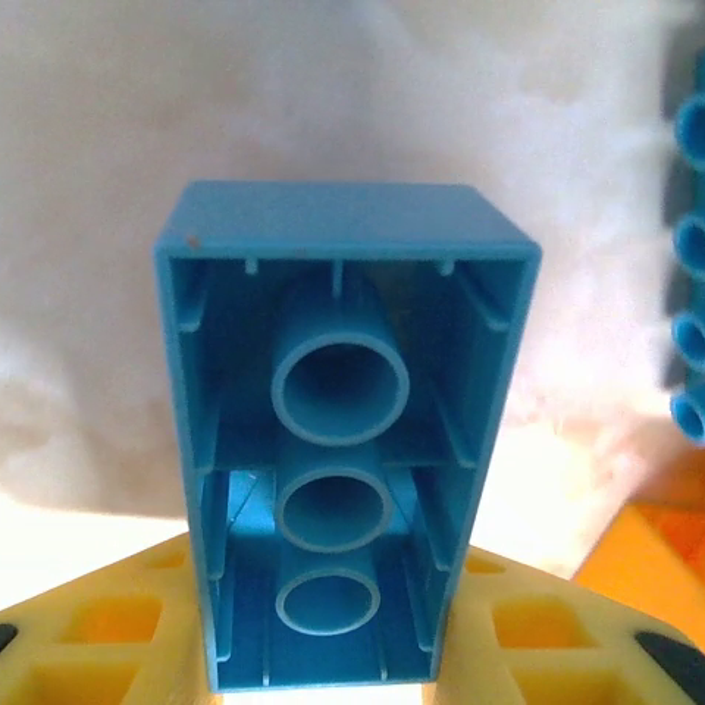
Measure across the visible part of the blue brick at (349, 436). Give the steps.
Physical size: about 3.0 cm
Edge pixels: (178, 436), (494, 436)
Size in the image = 494 - 178 = 316 px
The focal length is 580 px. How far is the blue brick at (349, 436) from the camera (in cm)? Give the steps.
Depth = focal length * physical size / size in the image = 580 * 3.0 / 316 = 5.5 cm
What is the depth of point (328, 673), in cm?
7.7
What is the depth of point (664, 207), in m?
0.085
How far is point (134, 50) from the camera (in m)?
0.065
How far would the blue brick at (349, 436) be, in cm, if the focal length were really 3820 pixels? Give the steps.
Depth = focal length * physical size / size in the image = 3820 * 3.0 / 316 = 36.3 cm
